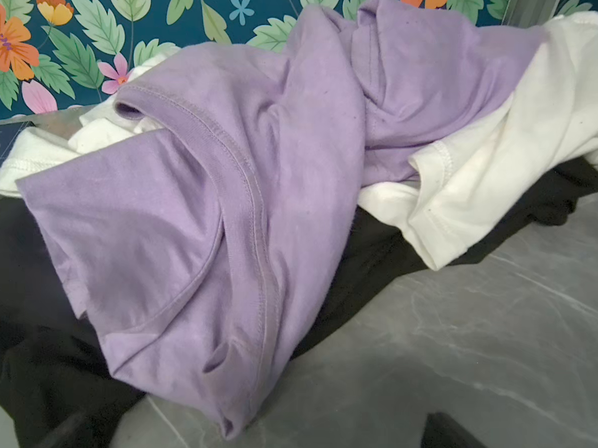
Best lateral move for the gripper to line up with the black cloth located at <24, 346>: left.
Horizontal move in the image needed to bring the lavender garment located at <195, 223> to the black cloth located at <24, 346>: left.
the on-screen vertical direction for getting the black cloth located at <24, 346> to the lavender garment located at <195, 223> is up
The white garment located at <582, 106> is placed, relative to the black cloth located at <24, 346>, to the right in this shot.
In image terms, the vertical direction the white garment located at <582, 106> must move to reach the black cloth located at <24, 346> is down.
